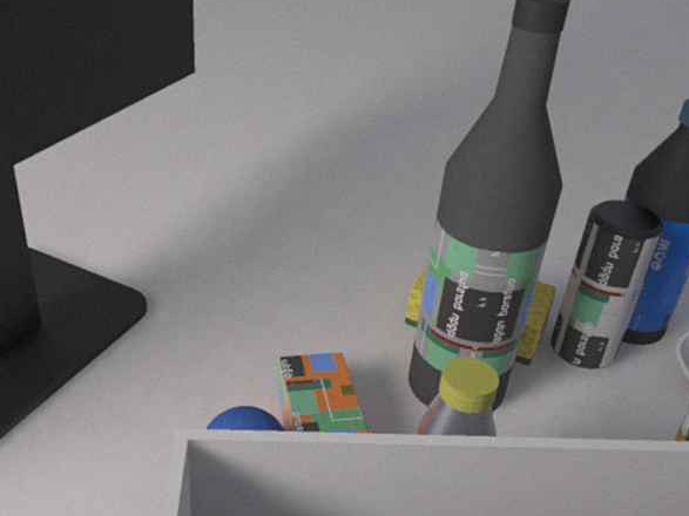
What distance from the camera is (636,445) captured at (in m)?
0.34

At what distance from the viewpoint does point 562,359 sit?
2.138 feet

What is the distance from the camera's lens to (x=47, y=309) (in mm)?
630

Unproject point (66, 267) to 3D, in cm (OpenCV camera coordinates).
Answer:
(-25.0, 0.9, 68.0)

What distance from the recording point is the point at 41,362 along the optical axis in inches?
22.71

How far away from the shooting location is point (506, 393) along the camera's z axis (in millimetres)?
611

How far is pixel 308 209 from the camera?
2.692 ft

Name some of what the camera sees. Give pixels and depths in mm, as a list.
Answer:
- bottle (681, 209): 602 mm
- can (605, 283): 594 mm

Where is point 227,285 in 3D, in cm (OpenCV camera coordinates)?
(-10.7, 2.5, 69.6)

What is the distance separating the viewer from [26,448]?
520 mm

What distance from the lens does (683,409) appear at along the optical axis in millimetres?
614
